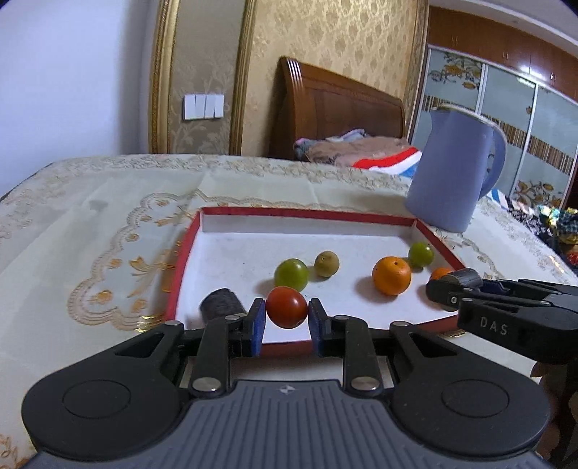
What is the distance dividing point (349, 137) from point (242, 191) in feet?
4.151

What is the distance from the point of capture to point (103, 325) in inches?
7.36

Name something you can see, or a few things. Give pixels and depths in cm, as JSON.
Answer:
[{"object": "small red tomato", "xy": [286, 307], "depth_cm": 14.0}, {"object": "wooden headboard", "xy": [336, 108], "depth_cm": 141.3}, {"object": "embroidered cream tablecloth", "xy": [108, 235], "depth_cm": 29.5}]

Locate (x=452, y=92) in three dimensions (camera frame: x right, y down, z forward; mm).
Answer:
(2179, -1939, 2668)

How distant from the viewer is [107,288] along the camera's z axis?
22.4cm

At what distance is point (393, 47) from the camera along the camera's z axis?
1.831 meters

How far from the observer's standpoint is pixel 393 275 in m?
0.259

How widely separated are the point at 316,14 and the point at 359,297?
1513mm

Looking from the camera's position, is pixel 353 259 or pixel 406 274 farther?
pixel 353 259

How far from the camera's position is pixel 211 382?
0.061 meters

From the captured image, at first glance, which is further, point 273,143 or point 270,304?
point 273,143

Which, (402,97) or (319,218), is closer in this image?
(319,218)

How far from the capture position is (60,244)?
26.0 centimetres

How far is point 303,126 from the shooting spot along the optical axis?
121.0cm

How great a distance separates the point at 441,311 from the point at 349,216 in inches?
6.87

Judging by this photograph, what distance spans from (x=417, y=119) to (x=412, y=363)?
389.5 centimetres

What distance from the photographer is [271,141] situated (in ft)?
4.177

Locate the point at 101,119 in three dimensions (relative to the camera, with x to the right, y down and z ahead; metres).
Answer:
(-0.604, -0.394, 0.667)
